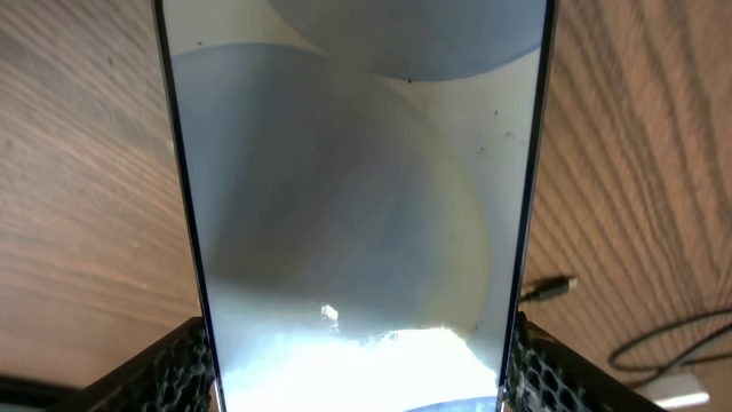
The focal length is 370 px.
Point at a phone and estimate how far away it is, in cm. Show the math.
Pixel: (356, 195)
Opposite edges: (185, 205), (530, 205)
Size in pixels = 530 − 185 = 345 px
True size ≈ 7.3 cm
Distance from the camera = focal length × true size ÷ size in pixels = 370 × 7.3 ÷ 345 = 7.8 cm
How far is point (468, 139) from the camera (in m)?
0.074
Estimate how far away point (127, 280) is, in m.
0.201
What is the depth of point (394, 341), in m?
0.088
